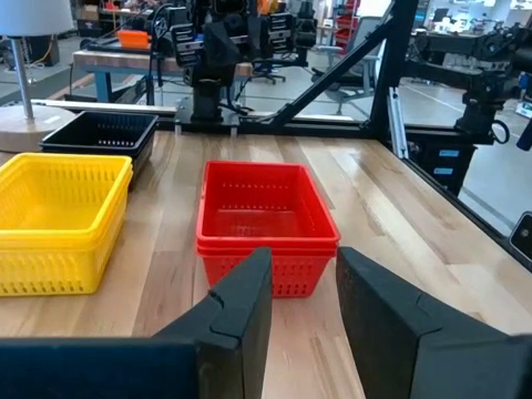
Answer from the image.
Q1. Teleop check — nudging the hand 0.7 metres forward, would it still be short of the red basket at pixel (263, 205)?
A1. no

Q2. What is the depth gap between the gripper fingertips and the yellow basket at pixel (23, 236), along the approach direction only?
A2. It's 0.136 metres.

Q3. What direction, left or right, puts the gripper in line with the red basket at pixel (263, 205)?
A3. Easy: left.

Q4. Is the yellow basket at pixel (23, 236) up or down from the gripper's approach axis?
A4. It's down in the gripper's frame.

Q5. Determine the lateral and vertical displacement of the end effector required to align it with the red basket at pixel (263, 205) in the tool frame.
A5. Shift 0.028 metres to the left and 0.098 metres down.

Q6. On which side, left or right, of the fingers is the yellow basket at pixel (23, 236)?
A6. Confirmed: left.

